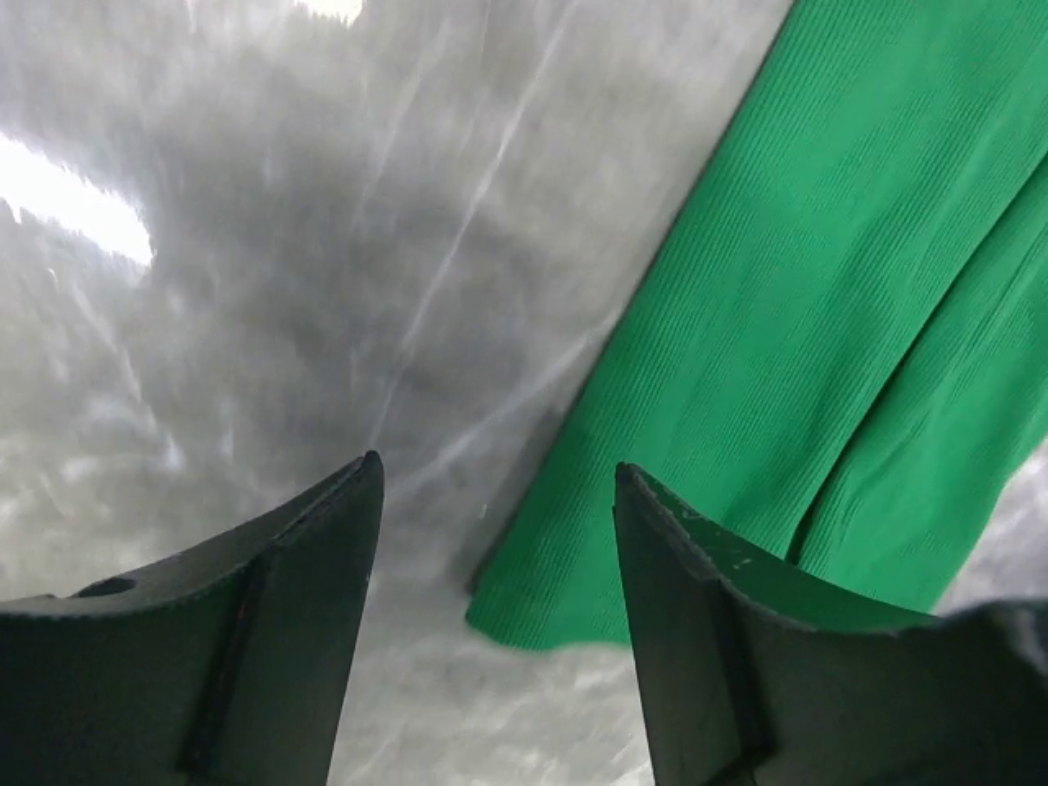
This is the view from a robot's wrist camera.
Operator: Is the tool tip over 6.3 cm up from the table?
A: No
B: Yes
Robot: A
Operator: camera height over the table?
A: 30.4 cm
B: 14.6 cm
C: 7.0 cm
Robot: B
